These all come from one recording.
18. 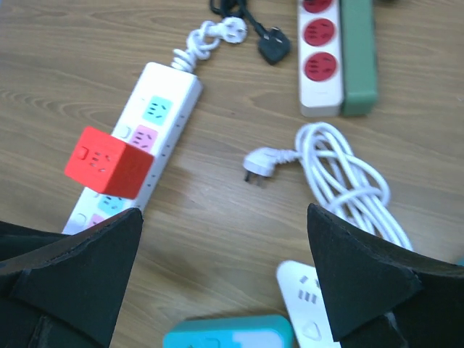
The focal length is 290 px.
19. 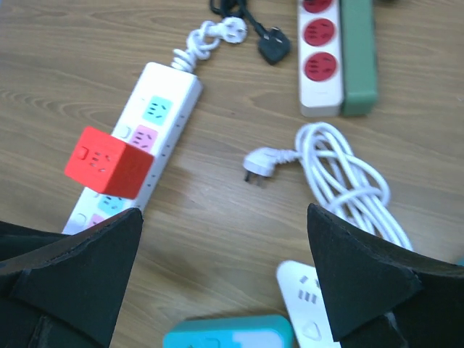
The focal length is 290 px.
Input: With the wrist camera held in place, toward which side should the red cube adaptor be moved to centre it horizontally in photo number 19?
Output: Right
